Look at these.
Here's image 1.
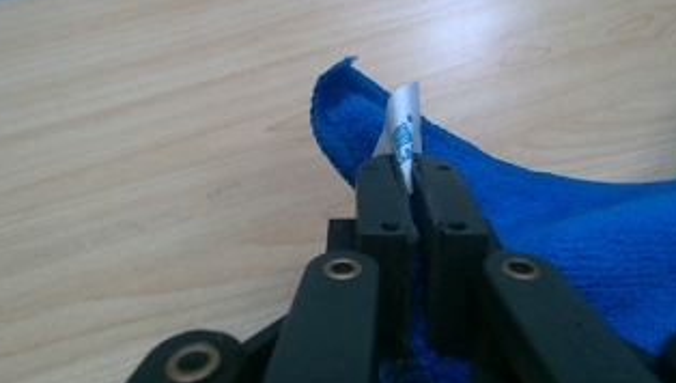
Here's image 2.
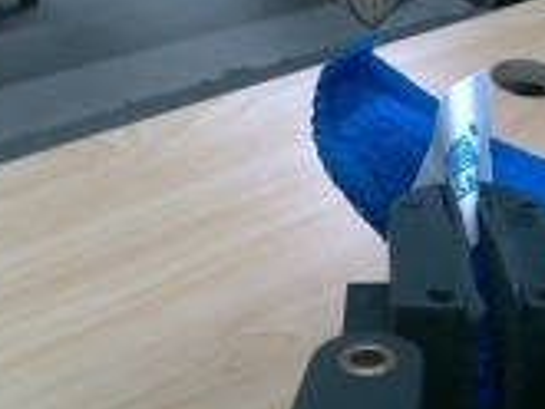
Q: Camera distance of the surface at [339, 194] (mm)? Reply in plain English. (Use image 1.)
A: The surface at [339, 194] lies at roughly 196 mm from the camera.
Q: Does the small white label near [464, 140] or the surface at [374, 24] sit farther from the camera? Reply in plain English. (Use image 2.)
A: Checking the small white label near [464, 140] against the surface at [374, 24], the farther from the camera turns out to be the surface at [374, 24].
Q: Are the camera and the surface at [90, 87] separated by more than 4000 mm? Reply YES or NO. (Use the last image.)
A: NO
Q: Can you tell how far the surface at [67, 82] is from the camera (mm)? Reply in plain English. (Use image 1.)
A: The surface at [67, 82] is at a depth of 246 mm.
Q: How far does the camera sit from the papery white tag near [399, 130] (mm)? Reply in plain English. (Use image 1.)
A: The camera sees the papery white tag near [399, 130] at a depth of 127 mm.
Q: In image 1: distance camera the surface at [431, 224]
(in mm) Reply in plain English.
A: In camera coordinates, the surface at [431, 224] has a depth of 82 mm.
